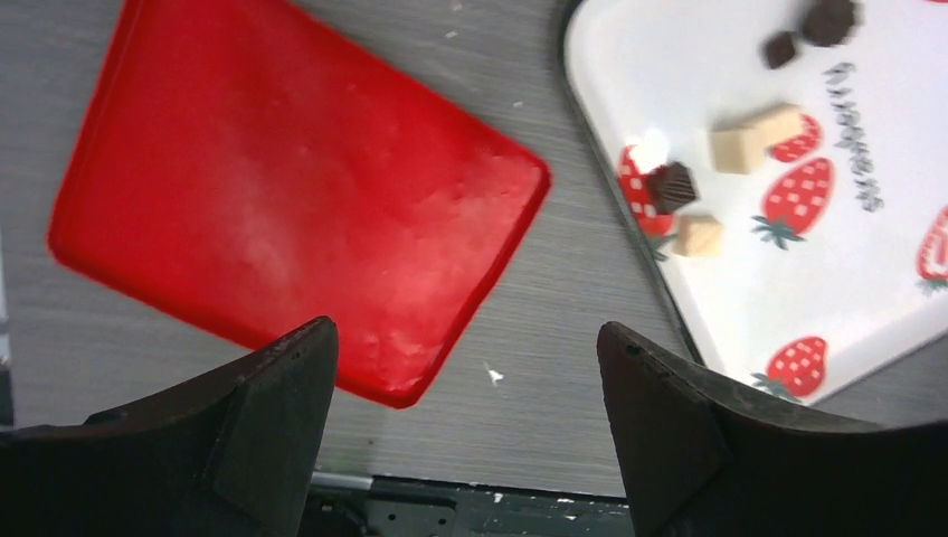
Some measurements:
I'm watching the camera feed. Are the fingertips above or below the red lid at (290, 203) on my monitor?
The fingertips appear below the red lid at (290, 203) in the image.
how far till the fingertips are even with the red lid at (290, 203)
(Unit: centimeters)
I'd say 14.4 centimeters.
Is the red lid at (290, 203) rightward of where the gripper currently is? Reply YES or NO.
NO
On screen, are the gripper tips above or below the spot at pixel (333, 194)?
The gripper tips appear below the spot at pixel (333, 194) in the camera image.
